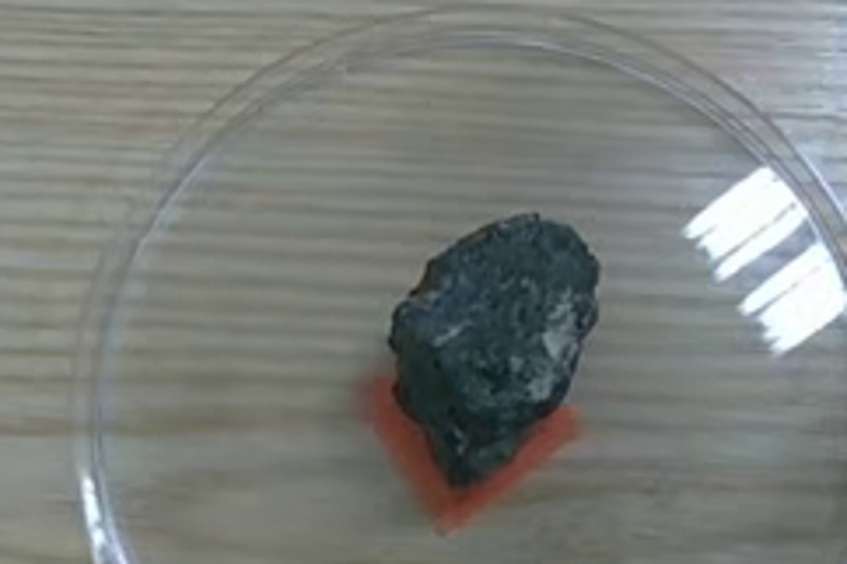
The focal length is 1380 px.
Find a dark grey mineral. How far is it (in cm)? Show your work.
Location: (491, 331)
Edges: (417, 418), (584, 238)
Size in the image = √((584 − 417)² + (418 − 238)²) = 246 px
Real size ≈ 2.7 cm
Distance = focal length × real size ÷ size in the image = 1380 × 2.7 ÷ 246 = 15.1 cm
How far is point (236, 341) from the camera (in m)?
0.171
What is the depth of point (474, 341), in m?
0.146
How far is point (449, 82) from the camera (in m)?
0.176
